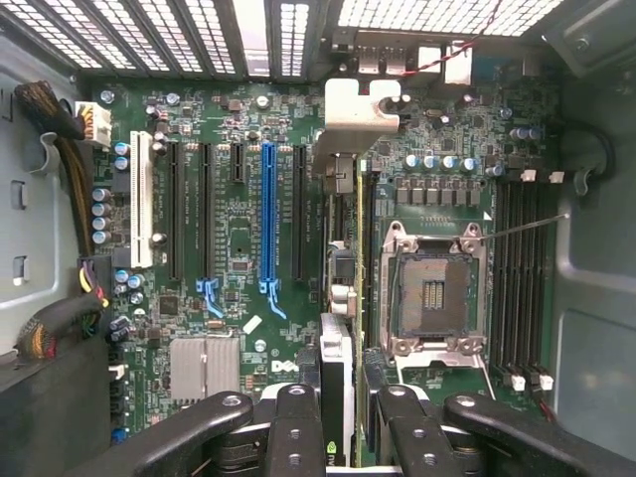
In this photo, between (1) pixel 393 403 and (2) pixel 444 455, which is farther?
(1) pixel 393 403

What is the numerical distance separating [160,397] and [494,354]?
234mm

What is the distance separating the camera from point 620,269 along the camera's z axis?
0.764ft

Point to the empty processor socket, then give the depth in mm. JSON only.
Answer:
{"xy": [434, 293], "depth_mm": 275}

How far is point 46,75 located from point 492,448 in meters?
0.273

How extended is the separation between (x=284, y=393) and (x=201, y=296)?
16.8 centimetres

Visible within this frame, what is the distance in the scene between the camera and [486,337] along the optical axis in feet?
0.922

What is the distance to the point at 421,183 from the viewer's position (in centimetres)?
27.1

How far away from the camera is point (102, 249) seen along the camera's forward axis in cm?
25.6

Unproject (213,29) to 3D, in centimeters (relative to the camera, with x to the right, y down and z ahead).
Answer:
(-5.1, -10.5, 19.0)

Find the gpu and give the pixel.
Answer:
(339, 364)

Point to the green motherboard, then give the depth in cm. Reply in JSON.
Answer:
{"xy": [238, 249], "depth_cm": 26.3}

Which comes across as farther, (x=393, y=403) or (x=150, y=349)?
(x=150, y=349)

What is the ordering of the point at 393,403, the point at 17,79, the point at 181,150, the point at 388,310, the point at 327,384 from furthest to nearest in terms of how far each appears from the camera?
the point at 388,310, the point at 181,150, the point at 17,79, the point at 327,384, the point at 393,403

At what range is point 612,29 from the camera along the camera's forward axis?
0.192 meters

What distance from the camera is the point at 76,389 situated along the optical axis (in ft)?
0.665

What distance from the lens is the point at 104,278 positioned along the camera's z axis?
0.246 m

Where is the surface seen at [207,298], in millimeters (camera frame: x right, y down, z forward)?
(-70, 35, 248)

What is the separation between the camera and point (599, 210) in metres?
0.250

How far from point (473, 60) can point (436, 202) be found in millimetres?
98
